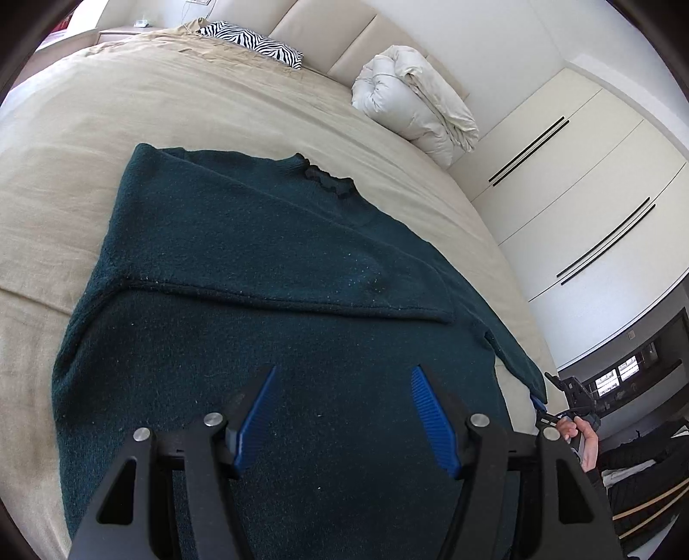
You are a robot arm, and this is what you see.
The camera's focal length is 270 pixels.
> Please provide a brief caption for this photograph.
Dark green garment folded on a bed
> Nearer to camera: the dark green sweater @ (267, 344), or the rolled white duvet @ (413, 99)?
the dark green sweater
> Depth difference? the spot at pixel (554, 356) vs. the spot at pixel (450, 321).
around 88.8 cm
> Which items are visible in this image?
The image shows a dark garment, a bed with a beige sheet and a padded headboard, a black-and-white patterned pillow, a bundled white duvet, white cupboards with dark handles, gripper jaws with blue pads, and a person's hand.
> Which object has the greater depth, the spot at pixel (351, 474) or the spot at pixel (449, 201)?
the spot at pixel (449, 201)
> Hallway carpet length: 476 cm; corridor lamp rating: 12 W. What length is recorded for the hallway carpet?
The recorded length of the hallway carpet is 476 cm.
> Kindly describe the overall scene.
A dark green garment is laid out, partly folded, on a bed covered with a beige sheet, while two black gripper jaws with blue pads appear in the foreground. A bundled white duvet and a patterned pillow rest near the padded headboard, and tall white cupboards stand to the right. At the right edge, a person's hand holds a black device near one sleeve of the garment.
